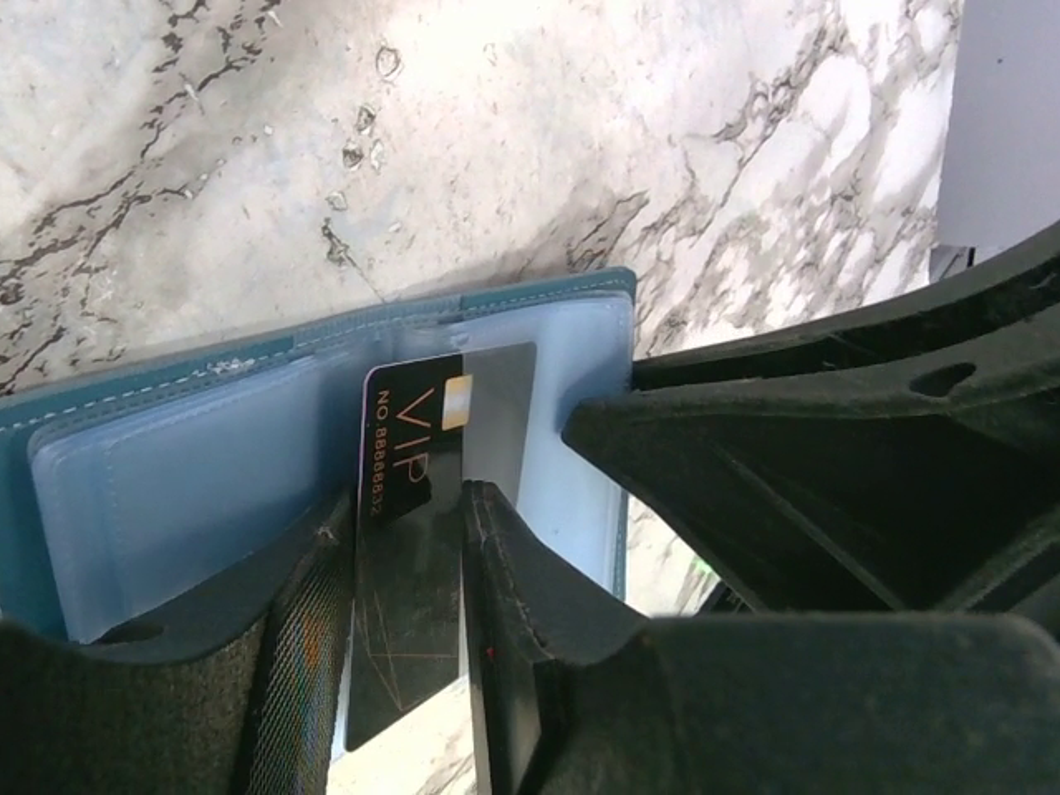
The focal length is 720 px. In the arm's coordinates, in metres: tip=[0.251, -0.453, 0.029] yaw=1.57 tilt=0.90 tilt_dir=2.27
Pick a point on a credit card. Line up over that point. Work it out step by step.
Credit card: pixel (444, 401)
Spot straight below the gripper: (408, 495)
Offset right in the image ≈ 0.008 m
Offset up in the image ≈ 0.020 m
Image right, in the arm's axes = (cos(yaw), sin(yaw)) = (cos(1.57), sin(1.57)) = (0.001, 1.000)
Image up, in the arm's axes = (-sin(yaw), cos(yaw)) = (-1.000, 0.001)
Move = offset right × image right + offset up × image up = 0.008 × (0.001, 1.000) + 0.020 × (-1.000, 0.001) = (-0.020, 0.008) m
New position = tip + move = (0.251, -0.453) + (-0.020, 0.008) = (0.231, -0.445) m
Distance to move = √((-0.020)² + 0.008²) = 0.022 m
Lined up before moving (within 0.02 m)? 0.022 ≥ 0.02, so no
